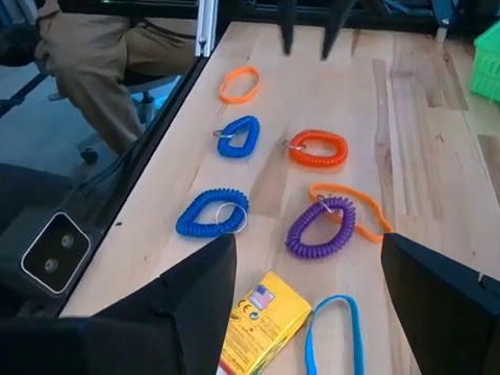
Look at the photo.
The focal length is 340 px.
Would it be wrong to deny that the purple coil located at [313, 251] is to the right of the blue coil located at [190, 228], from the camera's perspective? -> Yes.
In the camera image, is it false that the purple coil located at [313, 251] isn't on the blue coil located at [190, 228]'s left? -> No.
